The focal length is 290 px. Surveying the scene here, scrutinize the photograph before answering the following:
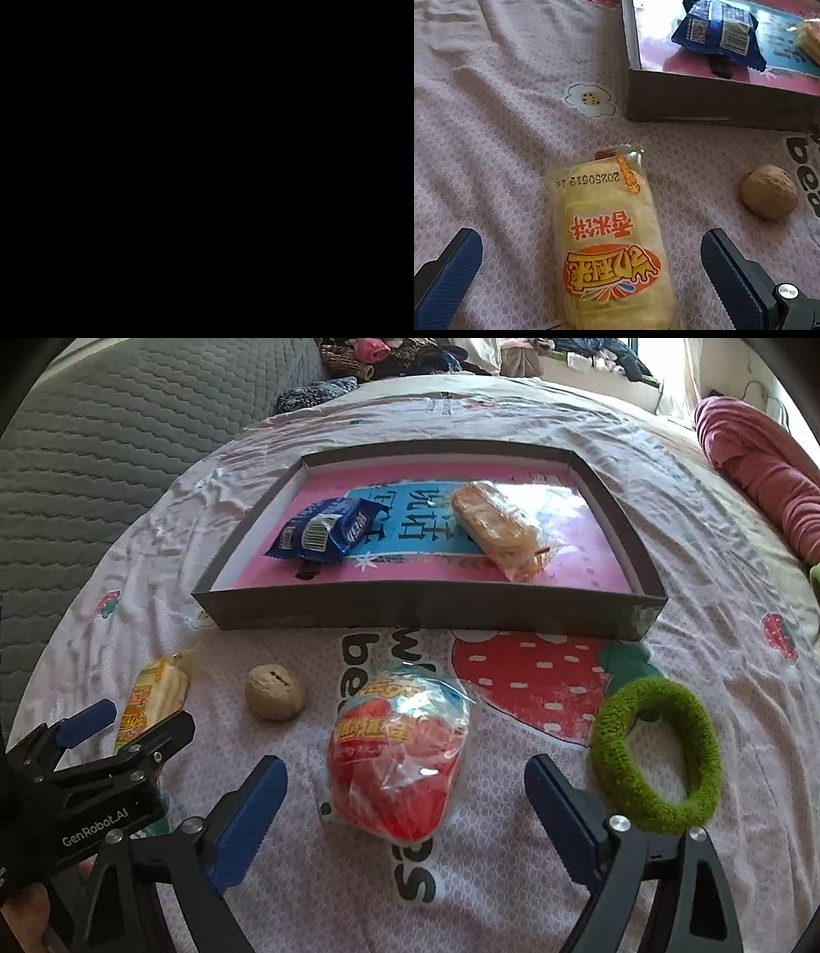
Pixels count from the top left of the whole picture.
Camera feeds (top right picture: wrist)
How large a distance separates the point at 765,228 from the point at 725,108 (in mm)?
74

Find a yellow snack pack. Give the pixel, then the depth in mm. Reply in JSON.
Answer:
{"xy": [610, 260], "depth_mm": 101}

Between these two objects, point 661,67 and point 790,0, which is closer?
point 661,67

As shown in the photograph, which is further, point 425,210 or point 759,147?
point 759,147

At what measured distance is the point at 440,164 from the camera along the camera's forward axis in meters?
0.138

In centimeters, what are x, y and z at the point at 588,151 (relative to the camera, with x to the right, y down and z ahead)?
(-1.5, -0.7, 15.5)

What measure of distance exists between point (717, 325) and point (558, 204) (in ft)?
0.295

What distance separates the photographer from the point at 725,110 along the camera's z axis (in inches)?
6.47

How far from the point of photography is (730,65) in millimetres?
198

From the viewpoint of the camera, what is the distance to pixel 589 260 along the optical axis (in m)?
0.100

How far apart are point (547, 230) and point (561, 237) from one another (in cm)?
2.4

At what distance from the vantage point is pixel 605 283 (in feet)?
0.314

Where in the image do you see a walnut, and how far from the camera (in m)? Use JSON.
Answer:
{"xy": [768, 191], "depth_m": 0.135}

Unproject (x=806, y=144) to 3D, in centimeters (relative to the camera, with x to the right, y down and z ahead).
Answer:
(13.7, -1.3, 17.4)

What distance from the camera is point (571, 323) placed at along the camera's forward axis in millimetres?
95

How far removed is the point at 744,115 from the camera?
0.551ft

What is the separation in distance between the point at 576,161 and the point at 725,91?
0.303 feet

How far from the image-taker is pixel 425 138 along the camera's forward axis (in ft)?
0.477

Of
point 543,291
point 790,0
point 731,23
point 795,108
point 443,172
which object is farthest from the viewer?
point 790,0
